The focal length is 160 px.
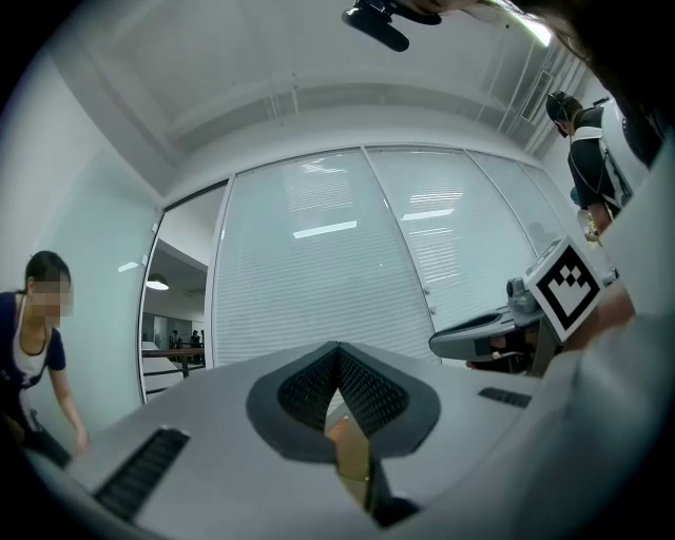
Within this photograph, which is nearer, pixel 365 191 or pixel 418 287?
pixel 418 287

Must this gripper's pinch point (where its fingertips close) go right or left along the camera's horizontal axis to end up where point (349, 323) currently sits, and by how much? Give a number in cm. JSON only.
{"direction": "right", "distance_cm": 4.7}

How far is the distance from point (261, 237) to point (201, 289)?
342.2 centimetres

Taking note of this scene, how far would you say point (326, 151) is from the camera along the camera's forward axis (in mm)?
1131

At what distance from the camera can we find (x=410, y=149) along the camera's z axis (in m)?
1.16

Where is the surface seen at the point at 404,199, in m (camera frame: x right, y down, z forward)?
(0.424, -0.430, 0.920)

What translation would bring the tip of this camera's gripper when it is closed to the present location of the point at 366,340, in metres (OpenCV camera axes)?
(0.119, 0.263, 0.544)

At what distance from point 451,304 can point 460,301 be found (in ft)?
0.19

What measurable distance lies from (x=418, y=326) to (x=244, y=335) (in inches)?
32.58

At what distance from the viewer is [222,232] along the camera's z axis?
35.66 inches

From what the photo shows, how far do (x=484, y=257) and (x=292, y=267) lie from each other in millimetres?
1111

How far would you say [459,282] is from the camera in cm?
71.3

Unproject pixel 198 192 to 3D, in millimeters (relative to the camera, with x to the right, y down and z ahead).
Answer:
(-1287, -700, 1122)

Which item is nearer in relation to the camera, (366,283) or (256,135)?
(366,283)

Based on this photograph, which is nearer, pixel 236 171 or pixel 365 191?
pixel 365 191

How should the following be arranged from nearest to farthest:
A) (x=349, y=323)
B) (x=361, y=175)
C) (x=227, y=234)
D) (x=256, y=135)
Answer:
(x=349, y=323) < (x=227, y=234) < (x=361, y=175) < (x=256, y=135)

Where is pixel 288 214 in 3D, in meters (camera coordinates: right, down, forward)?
(-0.296, -0.323, 0.918)

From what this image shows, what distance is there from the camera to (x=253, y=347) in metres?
0.66

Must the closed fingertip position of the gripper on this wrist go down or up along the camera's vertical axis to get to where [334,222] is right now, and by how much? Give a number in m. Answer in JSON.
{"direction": "up", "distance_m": 0.312}

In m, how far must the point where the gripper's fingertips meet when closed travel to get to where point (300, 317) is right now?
0.65

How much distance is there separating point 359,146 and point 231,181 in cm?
110.4

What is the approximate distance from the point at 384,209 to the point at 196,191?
1.64 metres

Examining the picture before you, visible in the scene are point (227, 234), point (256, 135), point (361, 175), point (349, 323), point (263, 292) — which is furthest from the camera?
point (256, 135)

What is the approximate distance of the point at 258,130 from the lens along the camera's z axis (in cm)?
143.1

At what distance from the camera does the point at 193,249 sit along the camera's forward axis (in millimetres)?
1704

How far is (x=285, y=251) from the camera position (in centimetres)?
83.0

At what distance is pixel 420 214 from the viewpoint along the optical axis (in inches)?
34.44
